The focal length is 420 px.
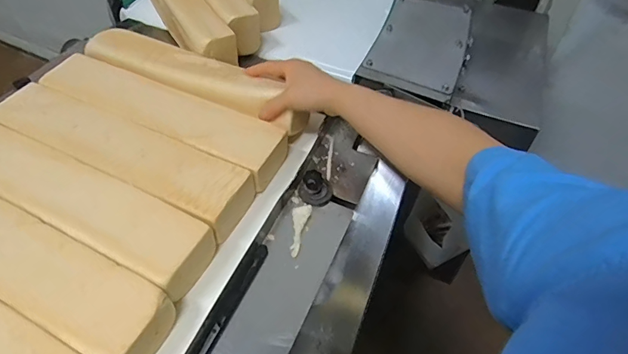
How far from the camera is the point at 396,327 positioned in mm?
1263

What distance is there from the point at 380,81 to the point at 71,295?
0.467m

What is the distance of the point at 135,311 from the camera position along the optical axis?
0.374 meters

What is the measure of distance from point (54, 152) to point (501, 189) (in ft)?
1.575

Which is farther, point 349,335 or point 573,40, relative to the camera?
point 573,40

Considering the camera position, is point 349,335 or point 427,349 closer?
point 349,335

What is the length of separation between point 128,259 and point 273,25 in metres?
0.499

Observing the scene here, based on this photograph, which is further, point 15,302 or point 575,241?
point 15,302

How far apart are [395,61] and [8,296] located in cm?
54.9

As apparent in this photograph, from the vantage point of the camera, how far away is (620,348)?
190 mm

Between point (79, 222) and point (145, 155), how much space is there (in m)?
0.100

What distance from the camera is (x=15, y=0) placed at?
67.26 inches

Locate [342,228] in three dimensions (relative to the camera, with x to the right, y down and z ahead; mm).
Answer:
(34, 60, 496)

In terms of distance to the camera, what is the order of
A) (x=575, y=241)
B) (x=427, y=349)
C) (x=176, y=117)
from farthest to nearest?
(x=427, y=349) → (x=176, y=117) → (x=575, y=241)

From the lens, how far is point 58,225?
1.388 feet

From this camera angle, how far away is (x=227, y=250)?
0.475 m

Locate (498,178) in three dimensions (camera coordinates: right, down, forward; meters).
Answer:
(0.150, 0.001, 0.341)

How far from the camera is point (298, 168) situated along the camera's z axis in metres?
0.513

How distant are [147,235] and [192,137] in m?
0.135

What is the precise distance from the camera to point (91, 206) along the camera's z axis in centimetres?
43.9

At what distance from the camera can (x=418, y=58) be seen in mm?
638

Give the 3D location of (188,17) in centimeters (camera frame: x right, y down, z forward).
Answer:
(-19.4, -24.5, 62.7)

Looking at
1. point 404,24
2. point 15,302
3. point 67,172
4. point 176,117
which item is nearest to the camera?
point 15,302
